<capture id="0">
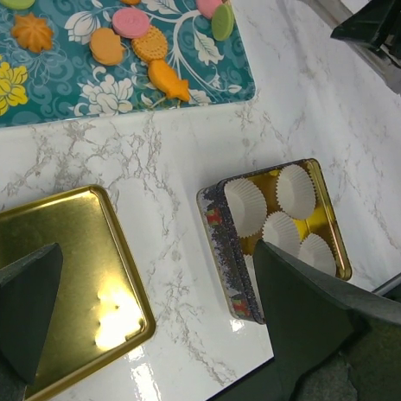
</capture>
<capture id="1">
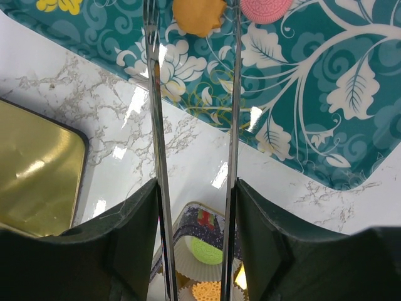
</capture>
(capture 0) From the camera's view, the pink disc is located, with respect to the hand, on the left.
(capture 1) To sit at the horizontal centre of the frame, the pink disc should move left.
